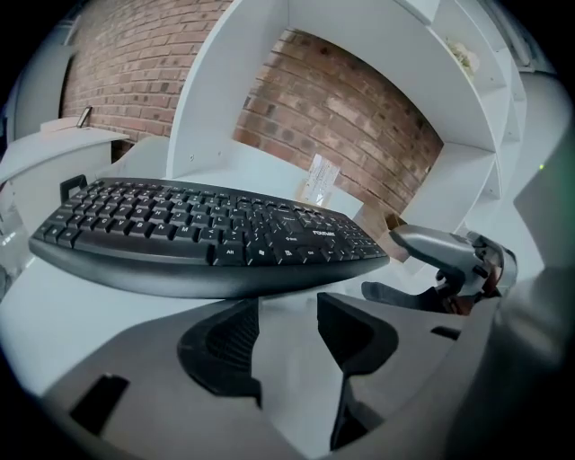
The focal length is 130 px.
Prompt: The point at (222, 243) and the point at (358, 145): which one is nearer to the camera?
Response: point at (222, 243)

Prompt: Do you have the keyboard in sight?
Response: yes

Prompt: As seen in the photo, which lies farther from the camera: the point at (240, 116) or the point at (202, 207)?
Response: point at (240, 116)

